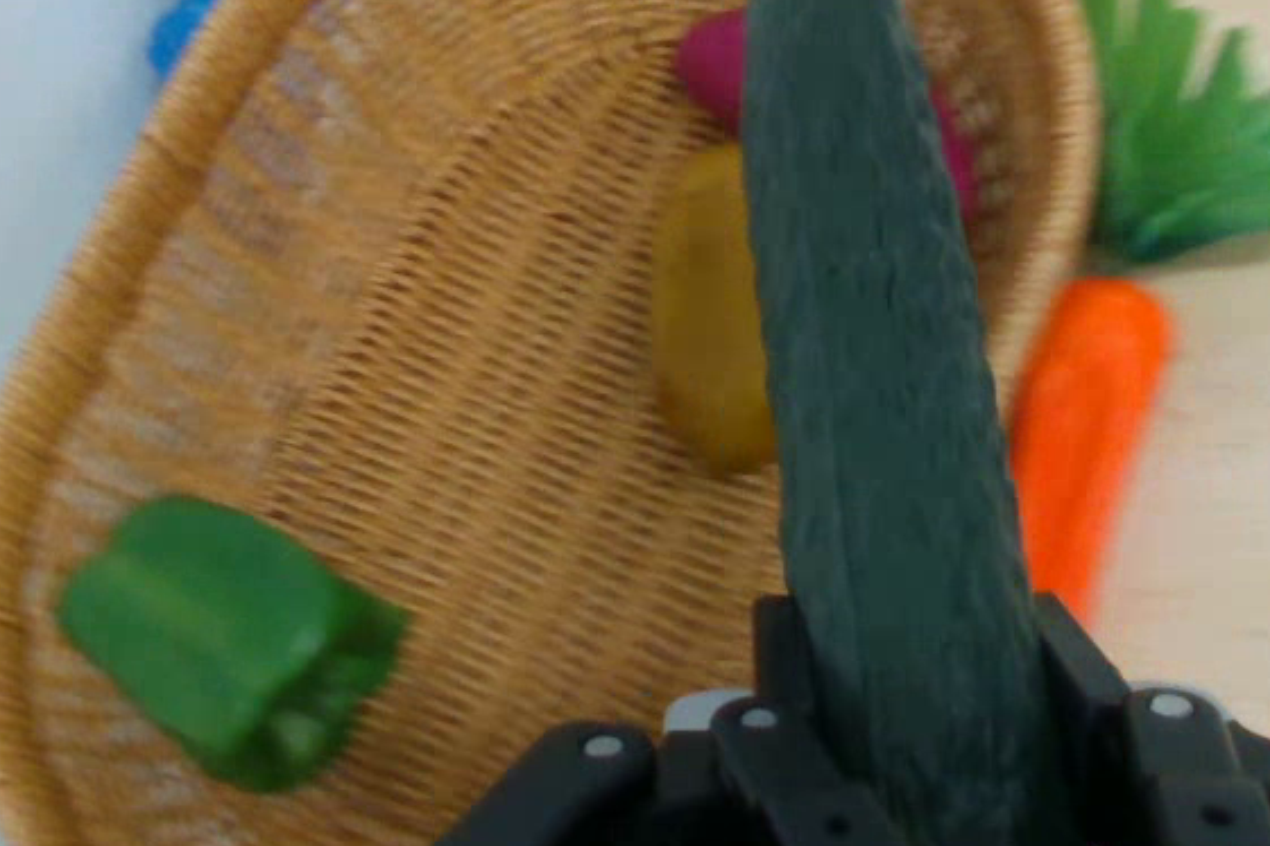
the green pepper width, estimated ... 2.3 inches
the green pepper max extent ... 3.3 inches
